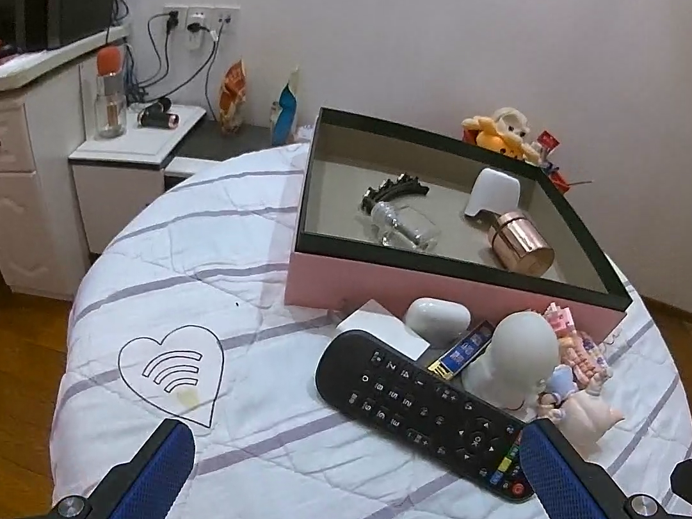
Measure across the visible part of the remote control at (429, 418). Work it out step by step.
Actual span ≈ 4.1 cm
Endpoints: (413, 449), (449, 383)
Span in pixels = sqrt((449 - 413)^2 + (449 - 383)^2) = 75 px
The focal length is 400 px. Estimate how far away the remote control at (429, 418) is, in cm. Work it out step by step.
Depth = focal length * actual span / span in pixels = 400 * 4.1 / 75 = 21.9 cm
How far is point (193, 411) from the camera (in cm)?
19.4
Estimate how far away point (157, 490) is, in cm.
8.2
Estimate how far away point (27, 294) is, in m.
0.962
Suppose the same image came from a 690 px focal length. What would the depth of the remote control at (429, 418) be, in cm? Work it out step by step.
Depth = focal length * actual span / span in pixels = 690 * 4.1 / 75 = 37.7 cm
